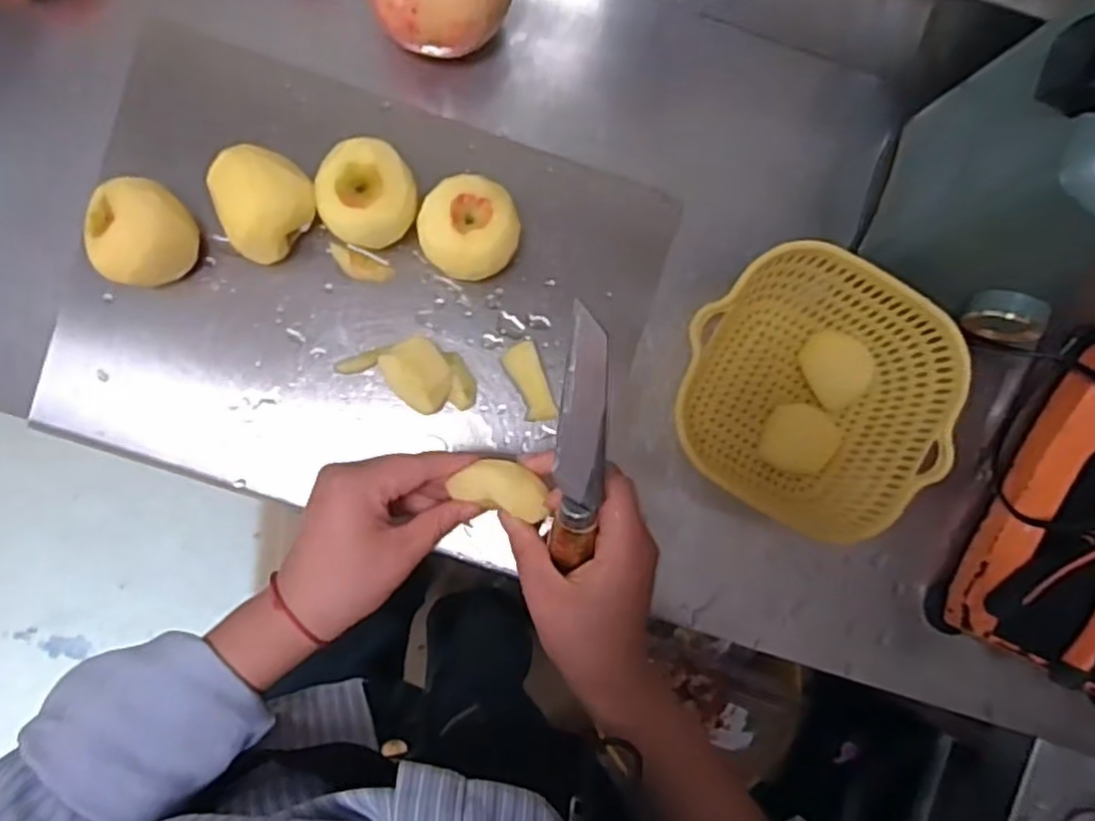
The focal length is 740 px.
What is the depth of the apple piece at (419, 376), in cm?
51.5
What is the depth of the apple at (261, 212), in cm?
49.5
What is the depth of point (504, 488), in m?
0.374
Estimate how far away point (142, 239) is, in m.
0.464
